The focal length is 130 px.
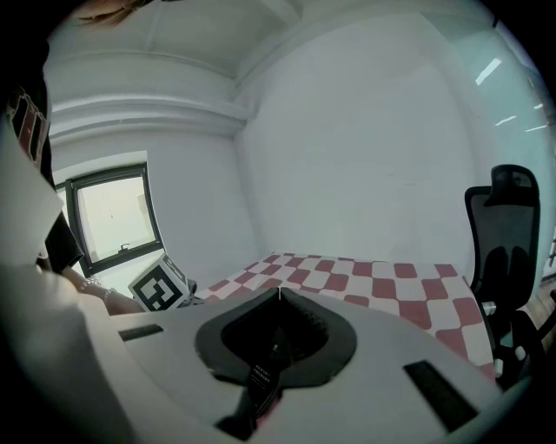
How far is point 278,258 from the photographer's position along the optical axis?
62.8 centimetres

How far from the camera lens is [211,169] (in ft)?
4.43

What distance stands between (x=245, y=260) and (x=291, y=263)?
1.23 meters

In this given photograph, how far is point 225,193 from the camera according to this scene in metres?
1.48

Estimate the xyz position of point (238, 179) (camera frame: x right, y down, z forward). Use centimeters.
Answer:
(-52.9, -55.4, 161.0)

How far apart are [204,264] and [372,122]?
6.261 ft

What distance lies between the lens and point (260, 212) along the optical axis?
1556 mm

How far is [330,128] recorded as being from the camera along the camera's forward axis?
83.3 cm

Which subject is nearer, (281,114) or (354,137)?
(354,137)

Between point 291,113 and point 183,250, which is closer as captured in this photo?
point 291,113

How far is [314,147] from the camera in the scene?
3.139 feet

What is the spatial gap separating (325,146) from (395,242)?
883mm

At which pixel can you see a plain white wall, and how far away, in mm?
[364,147], 736 mm

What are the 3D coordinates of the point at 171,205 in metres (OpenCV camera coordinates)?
(-1.034, -0.170, 1.049)

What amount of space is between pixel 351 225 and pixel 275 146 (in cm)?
100.1

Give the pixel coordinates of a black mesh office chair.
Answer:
(508, 252)

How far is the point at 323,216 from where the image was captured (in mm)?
1081

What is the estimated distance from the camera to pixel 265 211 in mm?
1501

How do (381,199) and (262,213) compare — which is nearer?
(381,199)
